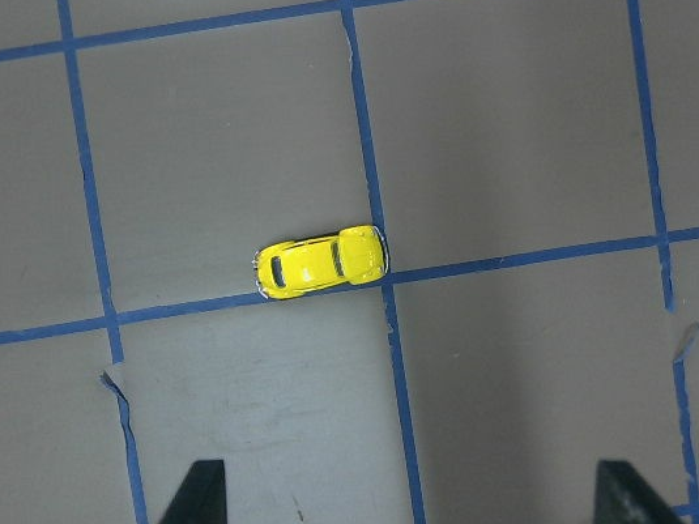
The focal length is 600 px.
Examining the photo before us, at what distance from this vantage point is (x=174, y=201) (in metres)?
0.524

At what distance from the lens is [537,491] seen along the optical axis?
0.528 m

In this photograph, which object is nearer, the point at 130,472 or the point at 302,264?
the point at 302,264

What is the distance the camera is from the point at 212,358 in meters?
0.530

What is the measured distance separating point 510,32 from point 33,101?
0.413m

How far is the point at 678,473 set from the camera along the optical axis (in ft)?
1.718

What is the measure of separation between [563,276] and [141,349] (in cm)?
37.1

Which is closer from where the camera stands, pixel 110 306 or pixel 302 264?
pixel 302 264

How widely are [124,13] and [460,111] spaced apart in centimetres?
29.9

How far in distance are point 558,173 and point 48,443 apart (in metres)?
0.501

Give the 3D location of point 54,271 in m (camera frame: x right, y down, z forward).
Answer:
(-0.256, 0.008, 0.528)

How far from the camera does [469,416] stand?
526 millimetres

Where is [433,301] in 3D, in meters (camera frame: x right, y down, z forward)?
(0.072, 0.034, 0.523)

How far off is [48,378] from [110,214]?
15.3 cm

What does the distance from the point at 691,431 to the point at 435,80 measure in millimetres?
378

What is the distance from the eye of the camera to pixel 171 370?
53.1 centimetres

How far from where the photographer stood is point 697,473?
0.523m

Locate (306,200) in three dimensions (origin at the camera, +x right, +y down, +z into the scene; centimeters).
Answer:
(-3.7, -5.3, 52.2)

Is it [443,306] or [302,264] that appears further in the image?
[443,306]

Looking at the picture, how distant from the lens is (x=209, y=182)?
1.714 feet

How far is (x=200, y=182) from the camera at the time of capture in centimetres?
52.3
